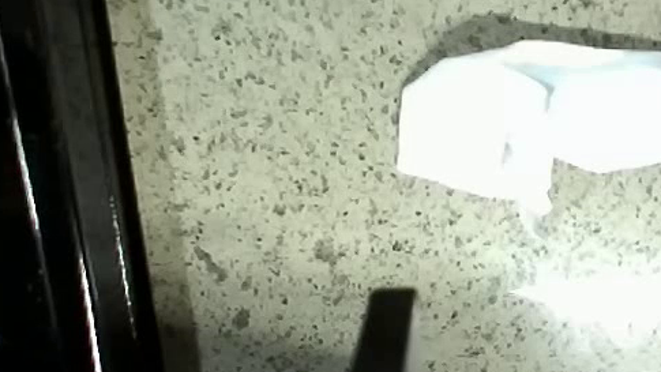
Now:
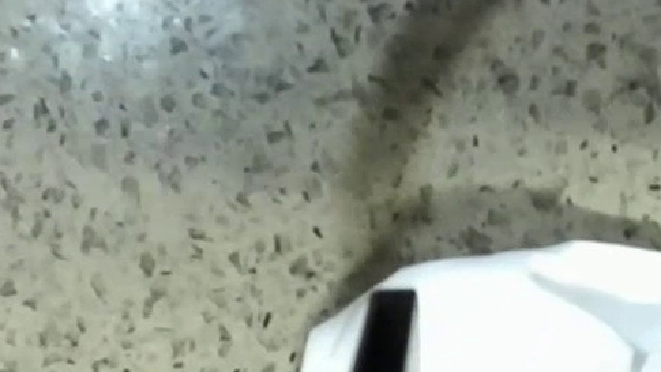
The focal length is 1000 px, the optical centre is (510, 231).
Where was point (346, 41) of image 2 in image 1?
out of view
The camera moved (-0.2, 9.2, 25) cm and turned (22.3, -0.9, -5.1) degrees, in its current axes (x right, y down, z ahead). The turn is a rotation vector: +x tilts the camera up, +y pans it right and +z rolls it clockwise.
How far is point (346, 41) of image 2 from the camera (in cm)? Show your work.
Same point in image 1: out of view, so can't triangulate
Depth ≈ 22.1 cm
